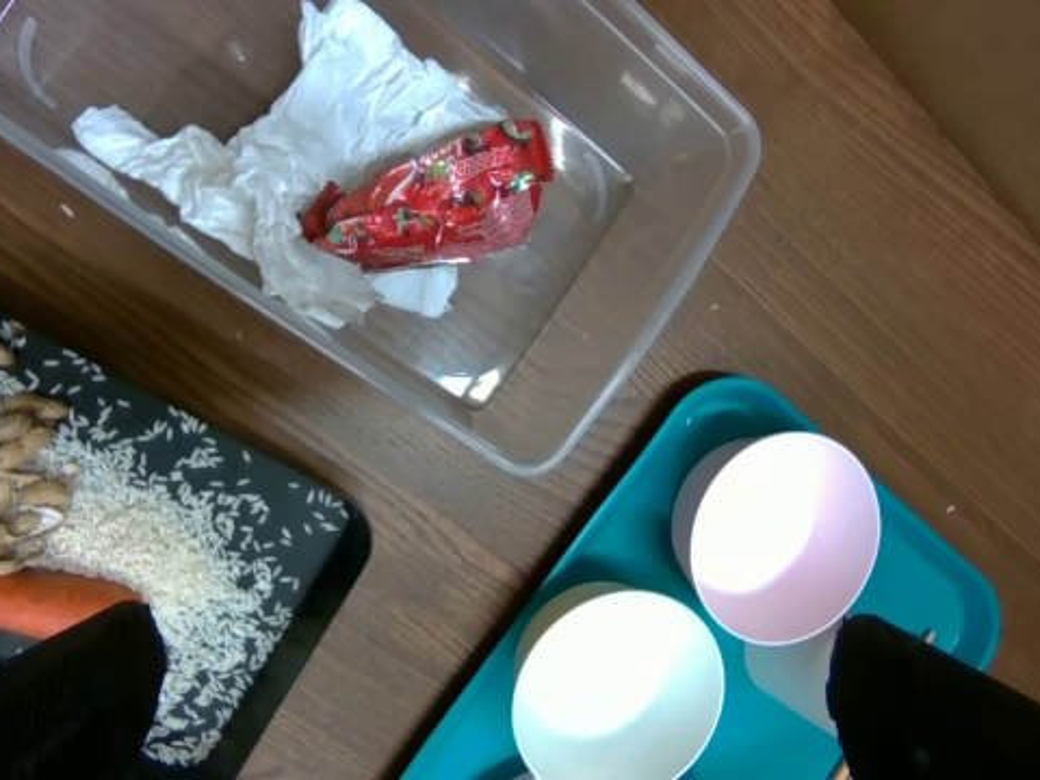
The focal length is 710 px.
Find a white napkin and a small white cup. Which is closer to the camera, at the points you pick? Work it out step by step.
White napkin: pixel (373, 105), depth ≈ 32.9 cm
Small white cup: pixel (618, 659), depth ≈ 40.7 cm
Compare the depths: 32.9 < 40.7
Answer: white napkin
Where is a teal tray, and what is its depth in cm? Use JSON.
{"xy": [926, 592], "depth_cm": 47.0}
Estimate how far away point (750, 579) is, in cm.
42.5
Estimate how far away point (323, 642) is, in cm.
38.0
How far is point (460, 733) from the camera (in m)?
0.40
